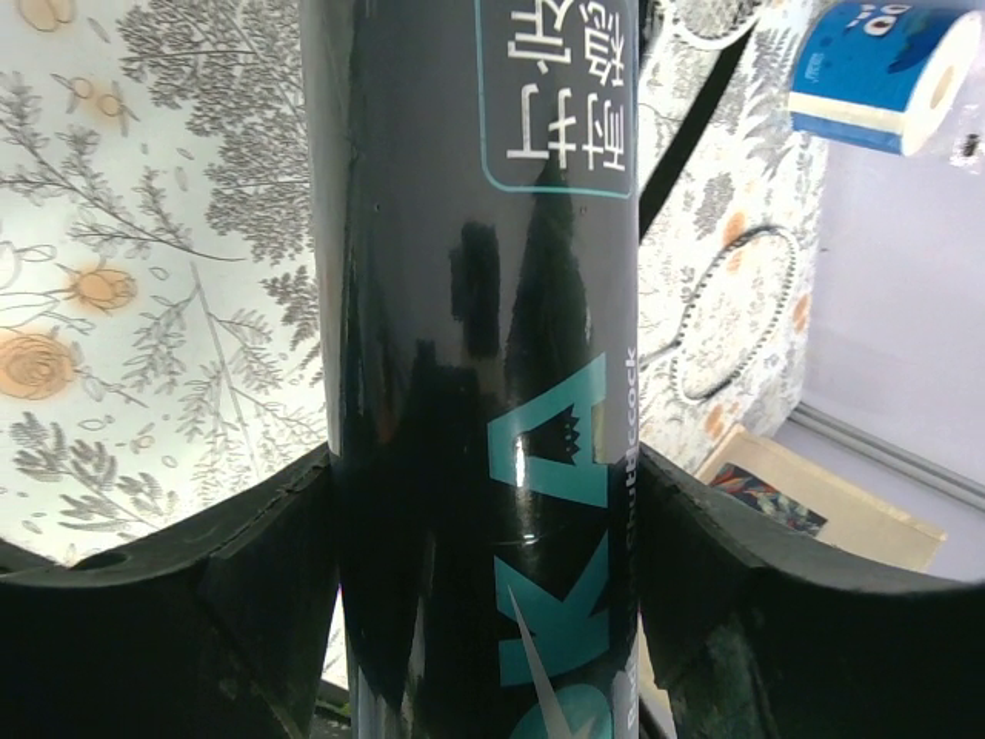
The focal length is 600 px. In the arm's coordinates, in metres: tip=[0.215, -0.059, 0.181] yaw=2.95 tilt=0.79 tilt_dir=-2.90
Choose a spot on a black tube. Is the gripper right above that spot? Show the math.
Black tube: pixel (477, 230)
Where the gripper would land: (218, 260)
Error right in the picture ≈ -0.017 m (measured in the arm's xy plane; from this camera angle, the point appears right of the landing spot)
Error up in the picture ≈ 0.065 m
Picture right, in the arm's axes = (cos(yaw), sin(yaw)) = (cos(2.95), sin(2.95)) = (-0.982, 0.190)
Picture up, in the arm's axes = (-sin(yaw), cos(yaw)) = (-0.190, -0.982)
Move = error right × picture right + error up × picture up = -0.017 × (-0.982, 0.190) + 0.065 × (-0.190, -0.982) = (0.004, -0.067) m
New position = tip + move = (0.215, -0.059) + (0.004, -0.067) = (0.219, -0.126) m
Length of the move = √(0.004² + (-0.067)²) = 0.067 m
Lined up (within 0.02 m)? 0.067 ≥ 0.02, so no
